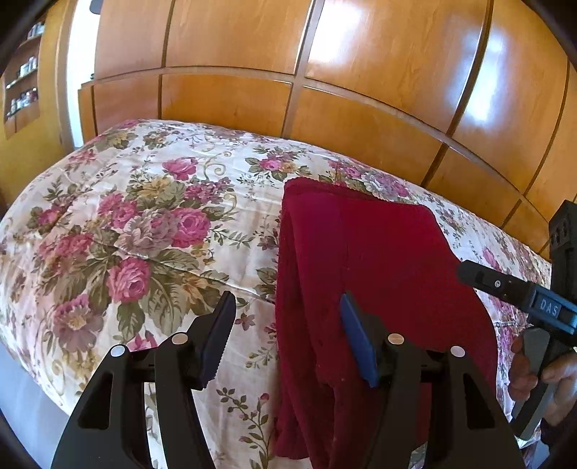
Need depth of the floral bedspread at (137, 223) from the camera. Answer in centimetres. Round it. 21
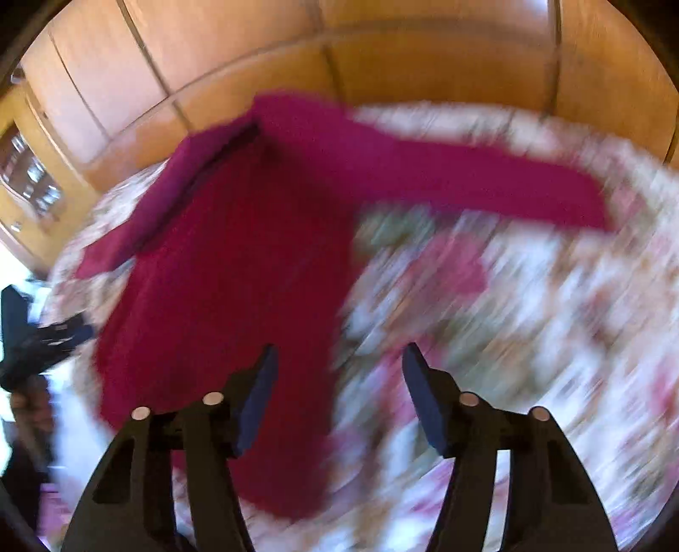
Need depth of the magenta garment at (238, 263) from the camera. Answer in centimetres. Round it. 22
